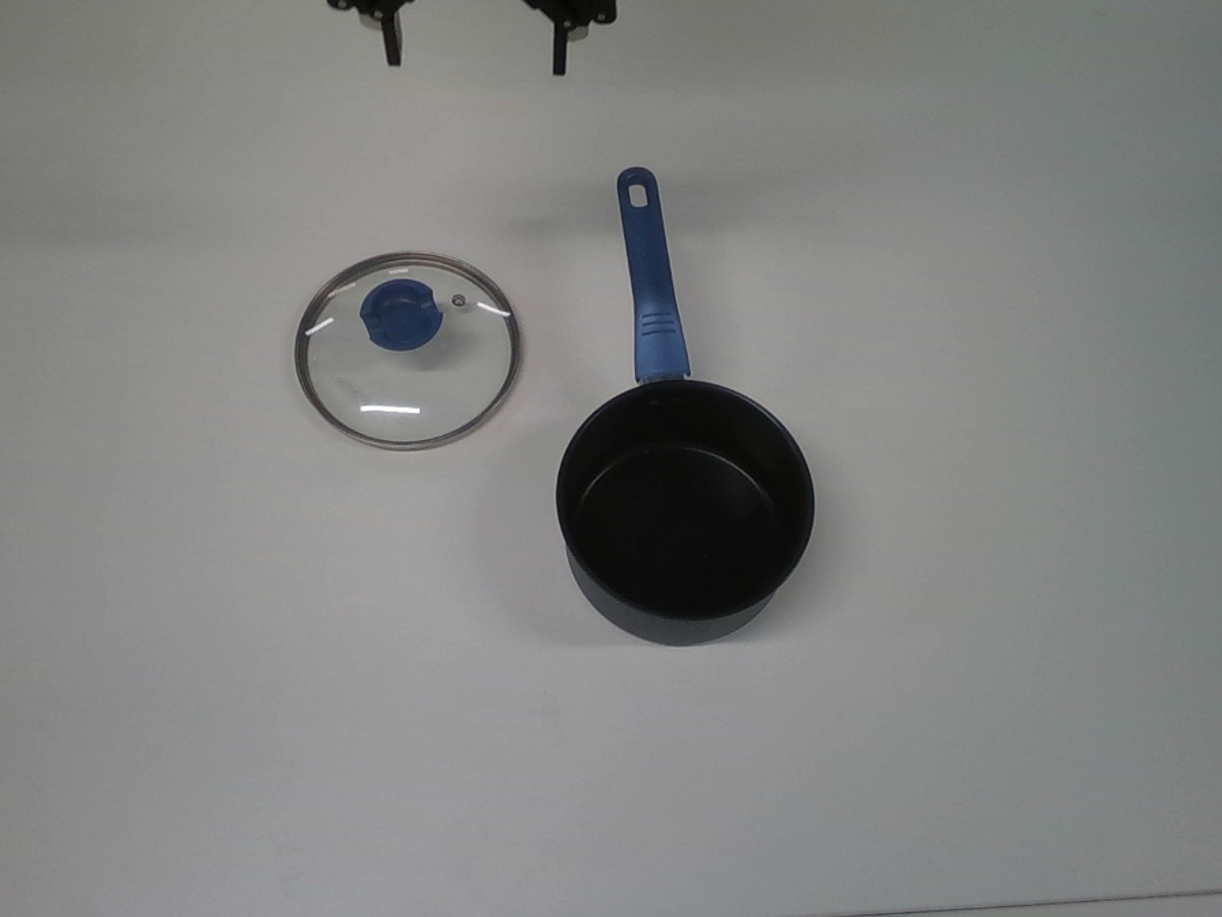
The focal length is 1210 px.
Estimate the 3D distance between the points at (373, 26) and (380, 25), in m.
0.009
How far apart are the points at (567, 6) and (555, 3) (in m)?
0.009
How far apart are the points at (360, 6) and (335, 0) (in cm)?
1.5
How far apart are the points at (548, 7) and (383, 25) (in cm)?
9.1
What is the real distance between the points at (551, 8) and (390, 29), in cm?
9.0
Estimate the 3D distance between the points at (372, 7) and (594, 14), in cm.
11.8
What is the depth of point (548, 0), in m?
0.63
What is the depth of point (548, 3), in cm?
63.6
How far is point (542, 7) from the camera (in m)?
0.64
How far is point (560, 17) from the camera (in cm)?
64.8
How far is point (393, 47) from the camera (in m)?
0.68
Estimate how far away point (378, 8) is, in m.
0.64
